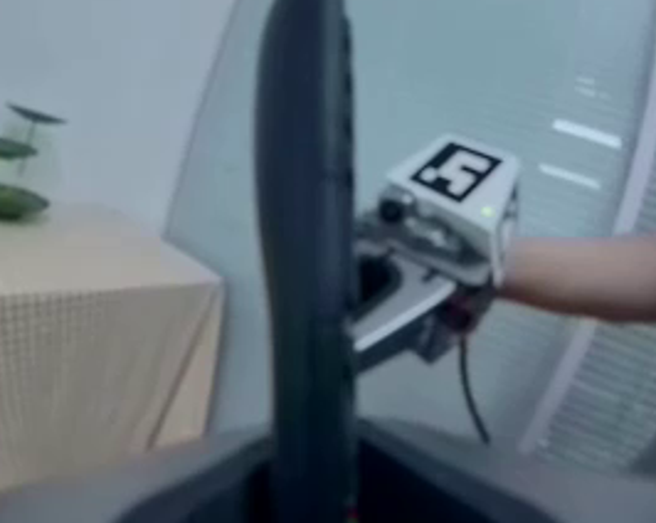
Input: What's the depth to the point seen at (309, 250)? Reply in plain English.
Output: About 0.072 meters from the camera.
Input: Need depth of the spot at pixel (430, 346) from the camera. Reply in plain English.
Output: 0.273 meters, roughly.
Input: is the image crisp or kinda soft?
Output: Soft and a bit blurry.
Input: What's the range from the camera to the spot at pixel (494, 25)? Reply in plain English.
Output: That's 0.650 meters.
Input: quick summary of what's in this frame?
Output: A dark upright piece blocks the middle of the view, with a bare arm and a white device carrying a black-and-white square marker behind it on the right, and a light wood-toned surface with green leaves on the left.
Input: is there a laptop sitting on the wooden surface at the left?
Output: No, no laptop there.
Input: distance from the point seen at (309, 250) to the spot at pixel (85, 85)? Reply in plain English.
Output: 1.219 meters
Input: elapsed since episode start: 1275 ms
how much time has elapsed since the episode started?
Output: 1275 ms
